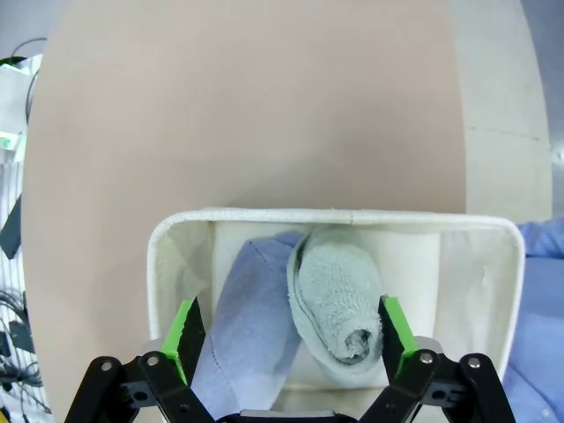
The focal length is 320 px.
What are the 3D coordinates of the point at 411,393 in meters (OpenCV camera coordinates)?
(0.036, 0.048, 0.074)

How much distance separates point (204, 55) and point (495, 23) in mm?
1676

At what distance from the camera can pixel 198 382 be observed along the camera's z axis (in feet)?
0.722

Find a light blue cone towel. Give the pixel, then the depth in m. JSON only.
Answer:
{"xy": [251, 330], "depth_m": 0.247}

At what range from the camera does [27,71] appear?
1.542ft

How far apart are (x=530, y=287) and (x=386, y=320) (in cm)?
38.4

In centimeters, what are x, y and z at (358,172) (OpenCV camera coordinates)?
(8.2, -5.0, 33.8)

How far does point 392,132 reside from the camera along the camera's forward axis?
336mm

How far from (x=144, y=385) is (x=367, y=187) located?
300 millimetres

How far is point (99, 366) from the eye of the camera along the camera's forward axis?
8.4cm

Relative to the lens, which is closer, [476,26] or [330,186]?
[330,186]

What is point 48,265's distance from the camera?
1.166ft

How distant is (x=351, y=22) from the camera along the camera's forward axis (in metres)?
0.333

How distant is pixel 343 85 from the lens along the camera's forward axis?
336mm

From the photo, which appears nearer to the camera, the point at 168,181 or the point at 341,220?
the point at 341,220

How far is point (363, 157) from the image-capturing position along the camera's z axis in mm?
338

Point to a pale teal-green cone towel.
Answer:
[339, 304]

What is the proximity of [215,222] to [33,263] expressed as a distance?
0.293 m
